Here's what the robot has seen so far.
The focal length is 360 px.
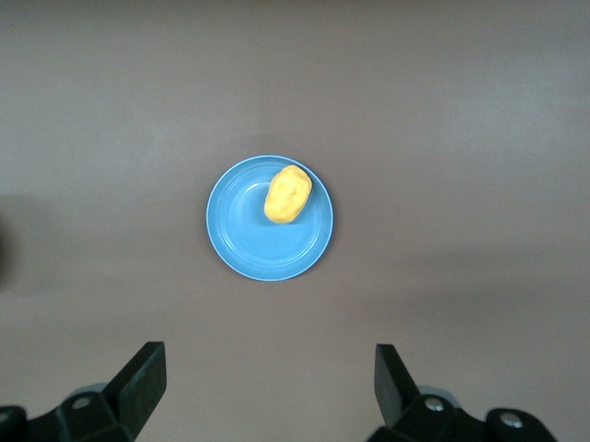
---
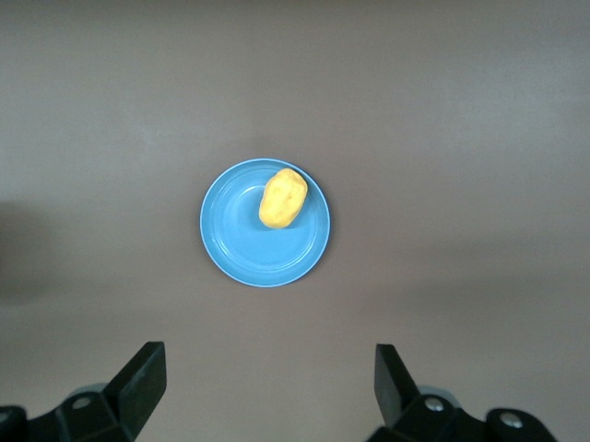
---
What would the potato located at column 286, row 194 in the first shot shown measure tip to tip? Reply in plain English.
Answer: Looks like 9.2 cm.
